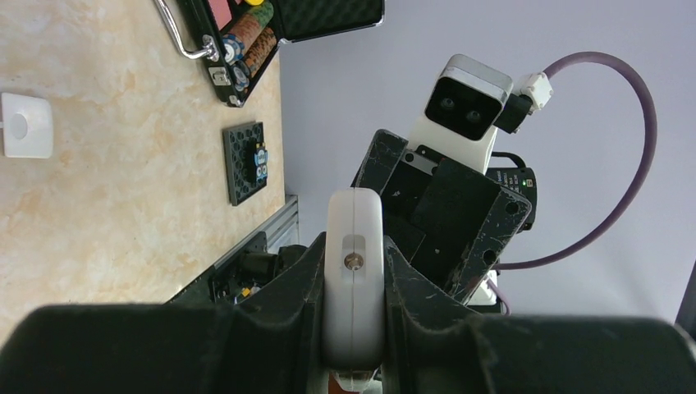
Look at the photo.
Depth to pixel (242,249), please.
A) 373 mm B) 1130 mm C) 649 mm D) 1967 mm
C
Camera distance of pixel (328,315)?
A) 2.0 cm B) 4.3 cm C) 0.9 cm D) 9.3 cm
D
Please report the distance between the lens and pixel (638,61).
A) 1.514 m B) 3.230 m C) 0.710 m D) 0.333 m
C
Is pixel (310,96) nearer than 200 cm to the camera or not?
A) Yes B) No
A
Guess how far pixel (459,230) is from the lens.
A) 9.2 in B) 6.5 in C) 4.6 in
A
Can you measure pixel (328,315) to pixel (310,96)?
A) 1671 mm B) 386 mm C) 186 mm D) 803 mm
D
